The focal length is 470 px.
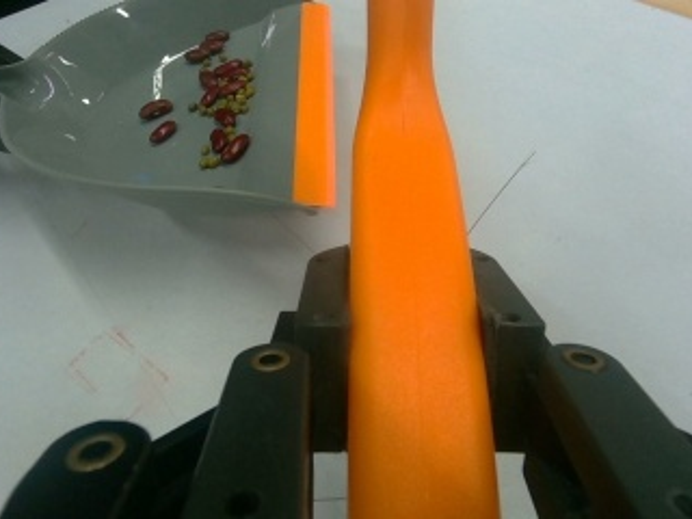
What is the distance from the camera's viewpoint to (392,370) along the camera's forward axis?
0.078 metres

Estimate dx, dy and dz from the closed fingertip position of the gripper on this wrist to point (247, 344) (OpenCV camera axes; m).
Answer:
(-0.053, 0.028, 0.090)

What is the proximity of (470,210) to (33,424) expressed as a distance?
213 millimetres

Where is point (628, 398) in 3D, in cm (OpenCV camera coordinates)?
(3.8, 1.9, 6.2)

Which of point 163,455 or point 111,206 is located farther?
point 111,206

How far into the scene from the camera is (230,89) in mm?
254

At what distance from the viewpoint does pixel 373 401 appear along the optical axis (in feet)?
0.249

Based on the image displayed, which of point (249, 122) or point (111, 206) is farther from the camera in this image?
point (111, 206)

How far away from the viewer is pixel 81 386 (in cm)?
20.0

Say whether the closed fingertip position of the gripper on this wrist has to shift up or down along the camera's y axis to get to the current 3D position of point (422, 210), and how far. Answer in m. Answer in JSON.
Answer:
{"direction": "up", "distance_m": 0.018}

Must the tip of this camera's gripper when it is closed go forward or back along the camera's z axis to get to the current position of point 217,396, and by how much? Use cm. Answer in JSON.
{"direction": "forward", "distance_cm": 7.8}

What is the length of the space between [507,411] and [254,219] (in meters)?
0.186

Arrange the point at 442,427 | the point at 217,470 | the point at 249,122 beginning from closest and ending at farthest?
the point at 217,470
the point at 442,427
the point at 249,122

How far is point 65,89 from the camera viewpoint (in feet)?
0.830

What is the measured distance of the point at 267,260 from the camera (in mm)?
227

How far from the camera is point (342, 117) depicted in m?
0.282

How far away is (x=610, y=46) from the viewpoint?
0.296 meters

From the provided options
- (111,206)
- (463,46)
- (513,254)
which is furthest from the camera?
(463,46)

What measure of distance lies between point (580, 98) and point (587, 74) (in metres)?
0.024

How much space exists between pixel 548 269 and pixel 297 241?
0.385 ft

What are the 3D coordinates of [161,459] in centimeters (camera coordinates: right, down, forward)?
(-2.5, 2.7, 6.3)

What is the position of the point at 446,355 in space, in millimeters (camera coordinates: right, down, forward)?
(17, 16, 79)

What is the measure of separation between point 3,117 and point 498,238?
23.2 cm

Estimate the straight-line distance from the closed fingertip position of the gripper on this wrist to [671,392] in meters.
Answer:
0.132

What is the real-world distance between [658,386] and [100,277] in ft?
0.816

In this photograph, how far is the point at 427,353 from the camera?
7.9cm

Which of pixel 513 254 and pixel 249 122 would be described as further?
pixel 249 122
